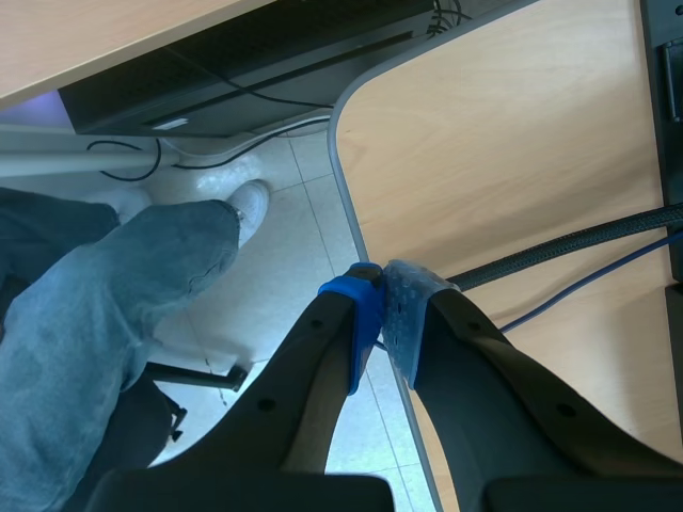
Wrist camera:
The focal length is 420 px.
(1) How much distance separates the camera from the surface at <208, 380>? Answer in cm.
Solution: 116.3 centimeters.
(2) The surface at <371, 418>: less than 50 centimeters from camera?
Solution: No.
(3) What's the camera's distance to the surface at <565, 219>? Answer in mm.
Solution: 337 millimeters.
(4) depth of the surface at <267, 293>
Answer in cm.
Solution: 119.5 centimeters.
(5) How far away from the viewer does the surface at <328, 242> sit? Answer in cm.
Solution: 113.8 centimeters.
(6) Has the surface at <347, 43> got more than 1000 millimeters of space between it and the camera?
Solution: No.
